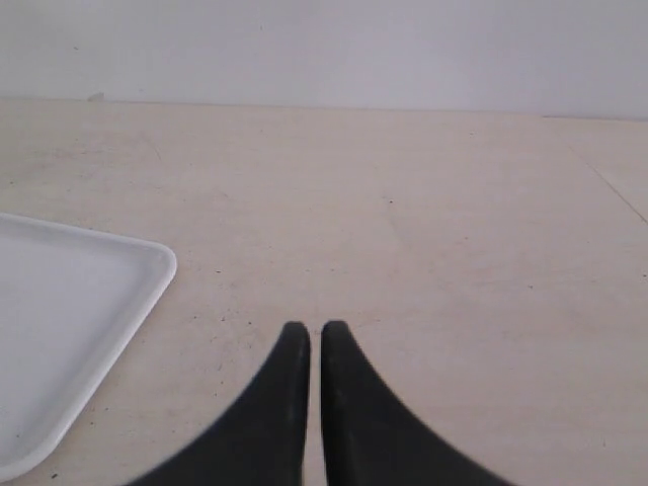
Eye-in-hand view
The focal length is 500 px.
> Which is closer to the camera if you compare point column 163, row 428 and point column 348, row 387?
Going with point column 348, row 387.
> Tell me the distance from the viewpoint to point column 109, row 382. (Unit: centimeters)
About 30.4 cm.
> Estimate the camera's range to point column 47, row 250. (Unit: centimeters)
Point column 47, row 250 sits about 39.9 cm away.
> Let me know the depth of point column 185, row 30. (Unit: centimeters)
Roughly 59.5 cm from the viewpoint.
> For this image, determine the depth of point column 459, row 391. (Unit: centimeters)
Depth: 31.0 cm.
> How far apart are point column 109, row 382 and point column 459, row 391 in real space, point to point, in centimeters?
approx 21.3 cm
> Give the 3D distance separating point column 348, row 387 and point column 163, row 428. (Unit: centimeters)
Roughly 23.4 cm in a straight line.
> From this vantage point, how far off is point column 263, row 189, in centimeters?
About 49.0 cm from the camera.
